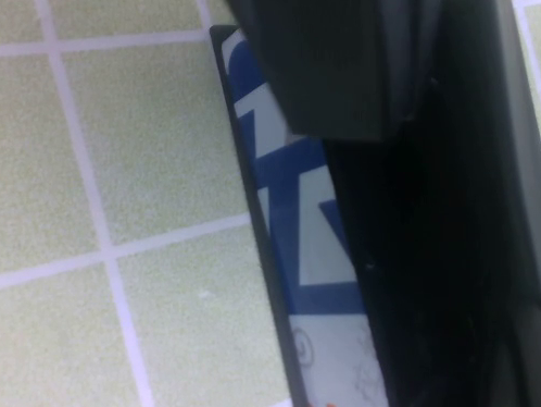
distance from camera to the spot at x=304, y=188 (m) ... 0.15
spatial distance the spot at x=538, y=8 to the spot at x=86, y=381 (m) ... 0.22
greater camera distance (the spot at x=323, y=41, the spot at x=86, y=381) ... spot at x=86, y=381
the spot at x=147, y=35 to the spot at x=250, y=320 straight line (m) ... 0.08
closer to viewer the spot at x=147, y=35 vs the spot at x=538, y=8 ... spot at x=147, y=35
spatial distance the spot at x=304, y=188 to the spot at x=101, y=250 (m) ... 0.05
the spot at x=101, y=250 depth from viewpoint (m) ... 0.15
